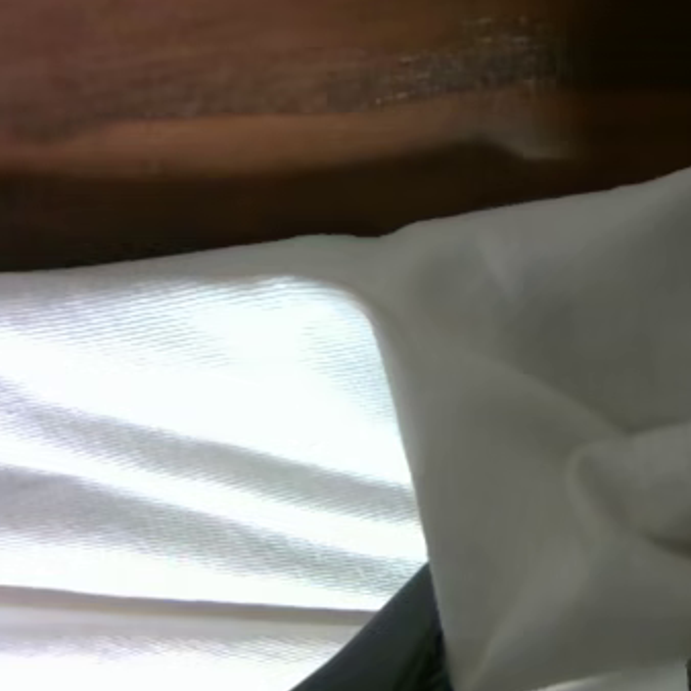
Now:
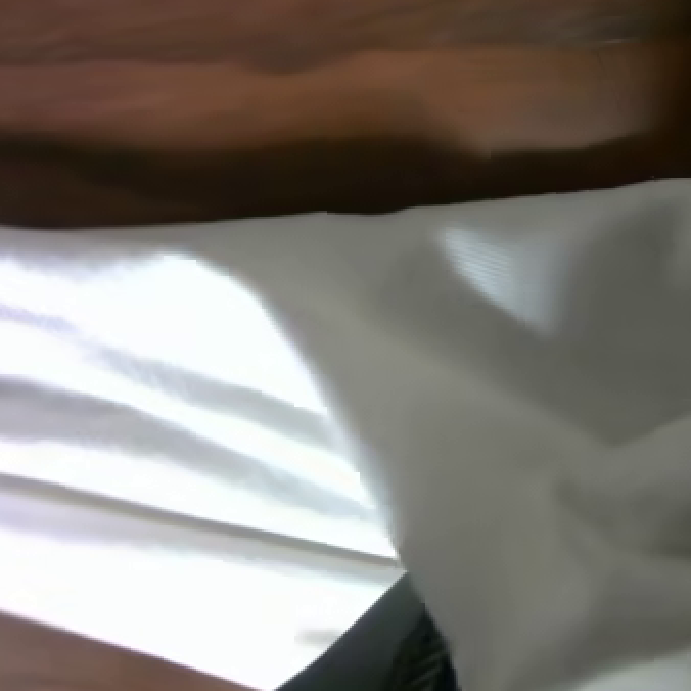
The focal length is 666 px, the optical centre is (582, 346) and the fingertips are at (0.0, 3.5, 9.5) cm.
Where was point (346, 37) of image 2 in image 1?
[101, 109]
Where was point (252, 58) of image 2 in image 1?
[11, 127]
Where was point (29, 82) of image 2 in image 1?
out of view
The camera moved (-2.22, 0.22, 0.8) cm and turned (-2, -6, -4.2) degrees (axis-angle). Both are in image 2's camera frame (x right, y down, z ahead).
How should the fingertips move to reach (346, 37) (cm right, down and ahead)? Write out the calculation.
Same point in image 1: (101, 109)
Lens distortion: small
With the camera's turn undone = (101, 109) rotated by (2, 6, 4.2) degrees = (212, 68)
Shift in x = 212 − 346 = -134 px
Pixels from centre = 212 − 582 = -370 px
Depth = (focal length × move right − pixels from centre × move ahead) / shift = (666 × (-2.22) − (-370) × 0.8) / (-134) = (-1478.52 − (-296)) / (-134) = -1182.52 / (-134) = 8.8 cm
Right of the camera = (x − centre x) × depth / focal length = (346 − 582) × 8.8 / 666 = -3.1 cm
Down from the camera = (y − centre y) × depth / focal length = (37 − 346) × 8.8 / 666 = -4.1 cm
From the fingertips = (right, down, depth) − fingertips = (-3.1, -4.1, 8.8) − (0.0, 3.5, 9.5) = (-3.1, -7.6, -0.7) cm
Between the fingers? no
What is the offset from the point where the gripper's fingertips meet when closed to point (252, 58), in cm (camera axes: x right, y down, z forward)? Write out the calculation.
Same point in image 1: (11, 127)
Lens distortion: small
With the camera's turn undone = (11, 127) rotated by (2, 6, 4.2) degrees = (133, 83)
Shift in x = 133 − 252 = -119 px
Pixels from centre = 133 − 582 = -449 px
Depth = (focal length × move right − pixels from centre × move ahead) / shift = (666 × (-2.22) − (-449) × 0.8) / (-119) = (-1478.52 − (-359.2)) / (-119) = -1119.32 / (-119) = 9.4 cm
Right of the camera = (x − centre x) × depth / focal length = (252 − 582) × 9.4 / 666 = -4.7 cm
Down from the camera = (y − centre y) × depth / focal length = (58 − 346) × 9.4 / 666 = -4.1 cm
From the fingertips = (right, down, depth) − fingertips = (-4.7, -4.1, 9.4) − (0.0, 3.5, 9.5) = (-4.7, -7.6, -0.1) cm
Between the fingers? no
